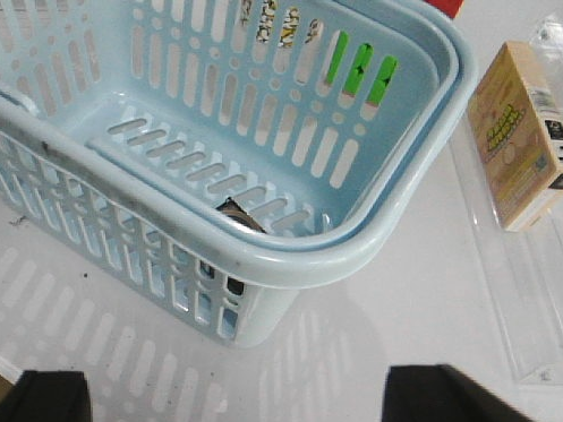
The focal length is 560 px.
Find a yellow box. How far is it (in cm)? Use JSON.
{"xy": [527, 152], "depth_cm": 46.7}
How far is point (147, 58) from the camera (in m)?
0.49
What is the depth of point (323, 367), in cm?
41.9
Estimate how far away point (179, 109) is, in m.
0.51
